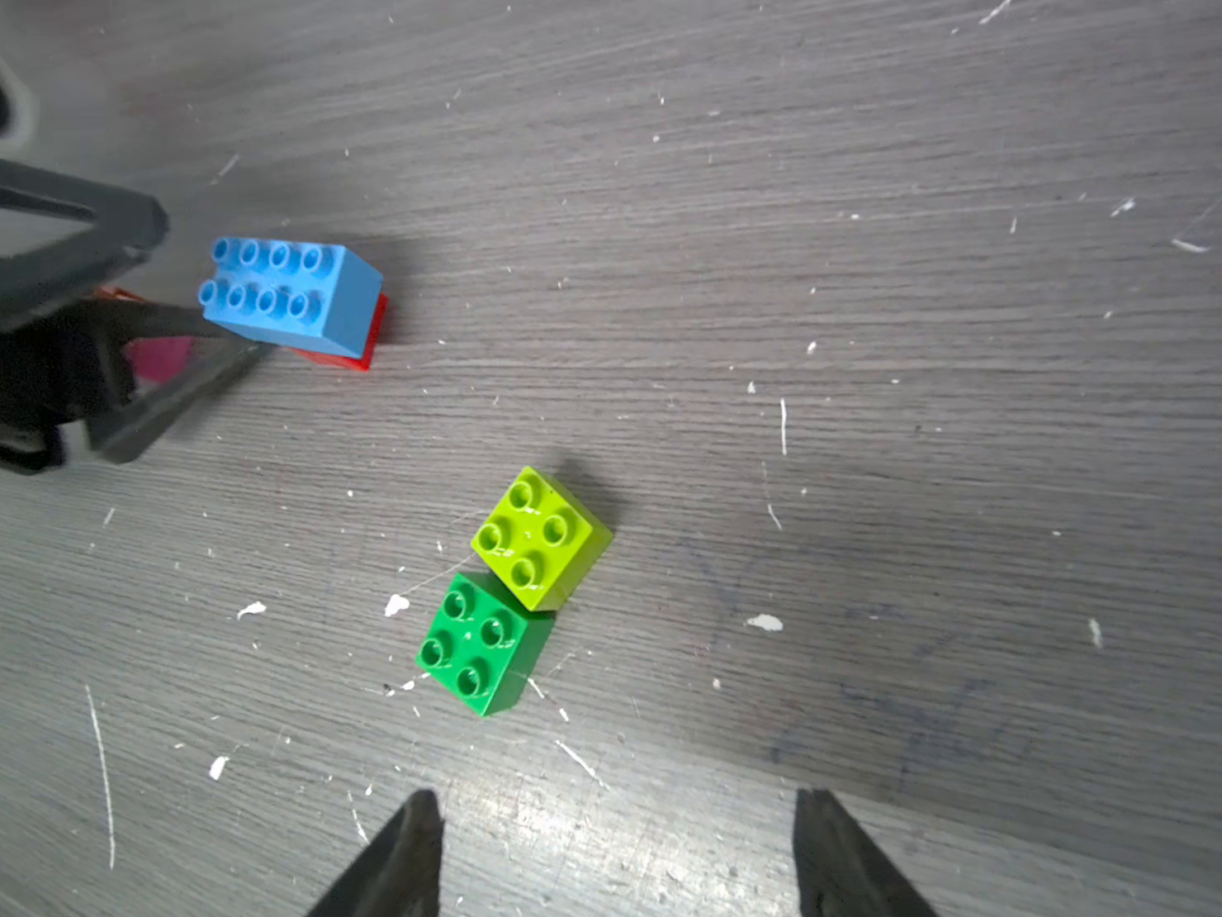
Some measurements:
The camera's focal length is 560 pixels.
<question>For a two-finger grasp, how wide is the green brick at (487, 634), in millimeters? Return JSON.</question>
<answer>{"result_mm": 36}</answer>
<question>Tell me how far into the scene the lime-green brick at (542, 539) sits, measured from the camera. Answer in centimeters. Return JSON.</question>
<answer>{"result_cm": 16.9}</answer>
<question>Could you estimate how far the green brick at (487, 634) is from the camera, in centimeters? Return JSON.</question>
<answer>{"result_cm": 17.4}</answer>
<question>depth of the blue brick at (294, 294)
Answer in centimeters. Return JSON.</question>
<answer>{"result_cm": 19.4}</answer>
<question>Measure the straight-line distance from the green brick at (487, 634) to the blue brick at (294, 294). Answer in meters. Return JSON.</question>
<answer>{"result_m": 0.131}</answer>
